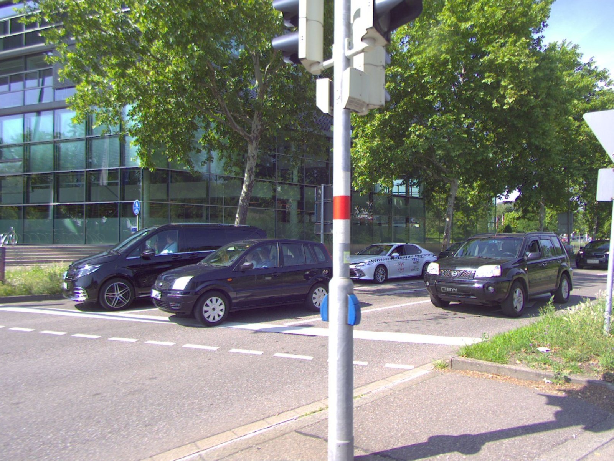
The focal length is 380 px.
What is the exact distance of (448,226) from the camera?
2499cm

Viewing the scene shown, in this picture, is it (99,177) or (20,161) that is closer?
(20,161)

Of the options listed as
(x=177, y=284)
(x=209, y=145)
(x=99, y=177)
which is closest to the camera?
(x=177, y=284)

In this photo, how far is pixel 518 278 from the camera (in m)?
7.83

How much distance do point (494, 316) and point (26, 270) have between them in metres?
12.7

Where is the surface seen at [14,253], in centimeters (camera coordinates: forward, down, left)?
(1811, 111, 1459)

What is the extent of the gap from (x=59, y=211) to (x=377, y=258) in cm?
3737

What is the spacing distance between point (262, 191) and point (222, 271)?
89.9 ft

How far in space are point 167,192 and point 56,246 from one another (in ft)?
21.5

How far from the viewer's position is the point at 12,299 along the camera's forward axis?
8.62 meters

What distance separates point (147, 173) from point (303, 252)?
74.2ft

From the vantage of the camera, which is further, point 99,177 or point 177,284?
point 99,177

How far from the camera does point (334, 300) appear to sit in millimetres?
8838

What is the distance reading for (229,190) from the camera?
111 feet

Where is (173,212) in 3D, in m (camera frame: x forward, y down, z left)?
(56.52, -2.62, 20.34)

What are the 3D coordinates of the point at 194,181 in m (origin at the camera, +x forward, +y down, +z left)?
(32.02, -4.00, 9.66)

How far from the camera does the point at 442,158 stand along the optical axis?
82.5 ft

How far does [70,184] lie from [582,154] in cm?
5136

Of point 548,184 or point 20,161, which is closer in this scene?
point 20,161

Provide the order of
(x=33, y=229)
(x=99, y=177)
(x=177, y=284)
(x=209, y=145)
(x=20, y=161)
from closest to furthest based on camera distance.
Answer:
(x=177, y=284), (x=209, y=145), (x=20, y=161), (x=99, y=177), (x=33, y=229)

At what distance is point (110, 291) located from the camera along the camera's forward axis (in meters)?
7.93

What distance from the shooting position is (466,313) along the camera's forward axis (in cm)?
735

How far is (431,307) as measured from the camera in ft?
26.3
